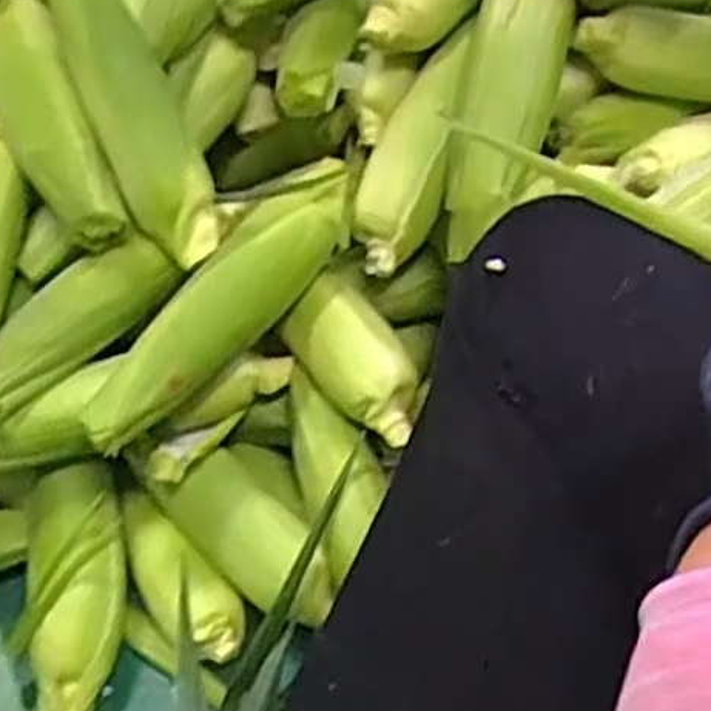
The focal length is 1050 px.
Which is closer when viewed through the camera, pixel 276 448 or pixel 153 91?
pixel 153 91

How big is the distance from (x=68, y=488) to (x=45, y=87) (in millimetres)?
255

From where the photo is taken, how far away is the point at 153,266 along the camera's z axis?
0.666m

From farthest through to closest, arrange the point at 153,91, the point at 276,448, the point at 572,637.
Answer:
the point at 276,448
the point at 153,91
the point at 572,637

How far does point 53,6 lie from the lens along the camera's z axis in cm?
65.8

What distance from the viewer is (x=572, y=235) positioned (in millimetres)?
505

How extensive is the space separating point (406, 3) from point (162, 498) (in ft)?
1.196

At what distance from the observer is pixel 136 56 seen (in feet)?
2.129

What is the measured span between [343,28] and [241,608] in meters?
0.388

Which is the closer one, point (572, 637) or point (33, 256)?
point (572, 637)

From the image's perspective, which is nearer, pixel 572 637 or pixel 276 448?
pixel 572 637

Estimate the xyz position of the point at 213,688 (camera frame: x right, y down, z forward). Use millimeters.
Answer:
(-91, 213, 683)

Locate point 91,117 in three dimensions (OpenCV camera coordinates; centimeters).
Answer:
(-16.4, -14.7, 64.9)

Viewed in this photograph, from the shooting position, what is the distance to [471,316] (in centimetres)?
51.8

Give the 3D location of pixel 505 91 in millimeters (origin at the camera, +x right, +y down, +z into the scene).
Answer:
(97, -170, 668)

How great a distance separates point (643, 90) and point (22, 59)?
41.3 cm

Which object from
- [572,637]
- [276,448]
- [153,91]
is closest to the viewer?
[572,637]

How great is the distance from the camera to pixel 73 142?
642 mm

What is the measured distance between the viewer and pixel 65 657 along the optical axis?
2.189 feet

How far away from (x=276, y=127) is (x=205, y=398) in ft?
0.675

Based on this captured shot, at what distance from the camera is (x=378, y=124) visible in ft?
2.429

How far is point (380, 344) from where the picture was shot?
0.690 meters

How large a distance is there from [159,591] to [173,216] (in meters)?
0.248
